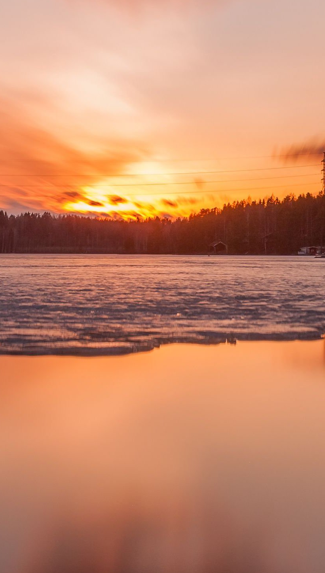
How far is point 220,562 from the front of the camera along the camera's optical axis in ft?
10.9

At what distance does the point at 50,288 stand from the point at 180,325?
37.6 feet

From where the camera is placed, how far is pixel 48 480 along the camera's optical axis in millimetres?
4374

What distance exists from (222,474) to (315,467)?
0.79 meters

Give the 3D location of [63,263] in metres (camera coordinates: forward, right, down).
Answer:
(61.37, -11.38, -2.68)

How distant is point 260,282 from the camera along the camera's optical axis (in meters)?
27.2

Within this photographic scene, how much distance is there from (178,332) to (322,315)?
4.65 m

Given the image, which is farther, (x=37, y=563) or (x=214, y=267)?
(x=214, y=267)

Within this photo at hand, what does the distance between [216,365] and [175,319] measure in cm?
500

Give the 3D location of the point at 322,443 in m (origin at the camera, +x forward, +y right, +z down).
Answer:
(5.22, 1.47, 1.43)

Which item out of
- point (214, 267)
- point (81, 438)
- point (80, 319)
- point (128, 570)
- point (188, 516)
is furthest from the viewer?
point (214, 267)

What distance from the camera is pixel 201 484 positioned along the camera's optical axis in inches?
171

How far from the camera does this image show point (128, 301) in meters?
17.7

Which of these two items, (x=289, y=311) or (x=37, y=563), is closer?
(x=37, y=563)

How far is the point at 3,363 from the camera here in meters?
8.32

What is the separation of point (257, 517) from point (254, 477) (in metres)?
0.65

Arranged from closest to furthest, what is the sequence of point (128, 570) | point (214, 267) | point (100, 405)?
1. point (128, 570)
2. point (100, 405)
3. point (214, 267)

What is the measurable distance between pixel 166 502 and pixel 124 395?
2.78 metres

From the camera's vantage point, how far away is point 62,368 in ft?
26.6

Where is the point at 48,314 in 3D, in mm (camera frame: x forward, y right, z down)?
(13991, -2968, 719)

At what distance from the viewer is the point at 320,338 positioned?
35.6ft

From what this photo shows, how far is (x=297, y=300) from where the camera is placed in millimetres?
18088

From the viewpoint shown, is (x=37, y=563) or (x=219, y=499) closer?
(x=37, y=563)
